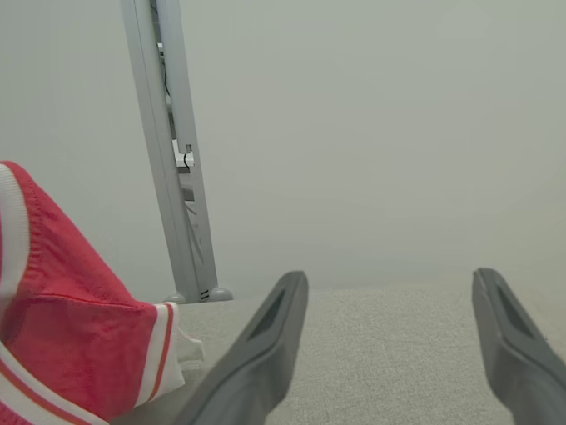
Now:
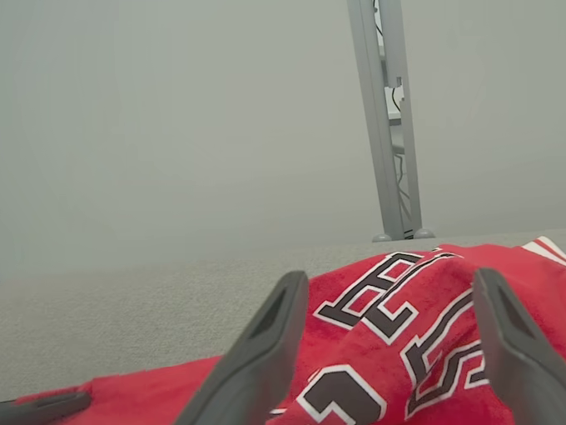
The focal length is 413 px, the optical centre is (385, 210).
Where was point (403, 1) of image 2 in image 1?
[194, 66]
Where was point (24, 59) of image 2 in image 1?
out of view
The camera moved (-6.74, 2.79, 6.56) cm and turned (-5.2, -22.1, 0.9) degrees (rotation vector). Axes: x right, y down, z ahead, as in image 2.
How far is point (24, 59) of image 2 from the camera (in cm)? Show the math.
Match in image 1: out of view, so can't triangulate
Estimated depth ≈ 67.6 cm
